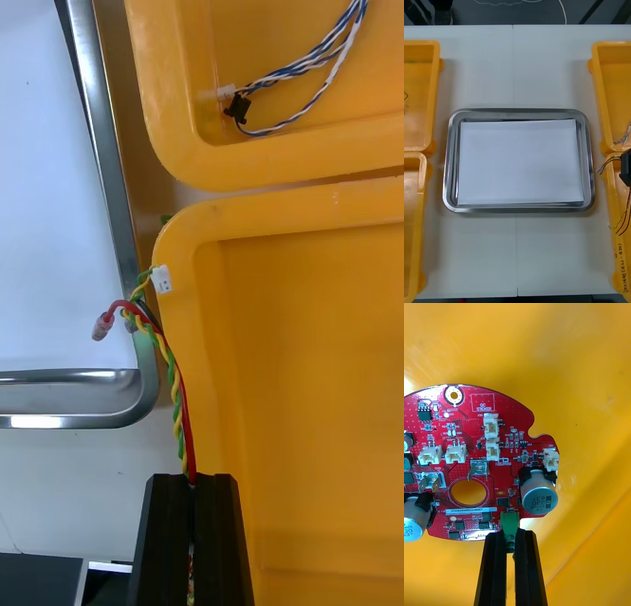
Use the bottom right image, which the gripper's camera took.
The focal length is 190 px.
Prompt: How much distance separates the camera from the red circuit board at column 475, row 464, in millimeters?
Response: 98 millimeters

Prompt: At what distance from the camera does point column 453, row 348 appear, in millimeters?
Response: 99 millimeters

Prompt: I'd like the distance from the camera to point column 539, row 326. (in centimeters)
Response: 10.6 centimeters

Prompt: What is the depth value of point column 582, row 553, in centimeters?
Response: 17.2 centimeters

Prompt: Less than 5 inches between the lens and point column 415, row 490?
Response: yes

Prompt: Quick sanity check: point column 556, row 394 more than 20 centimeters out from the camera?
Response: no

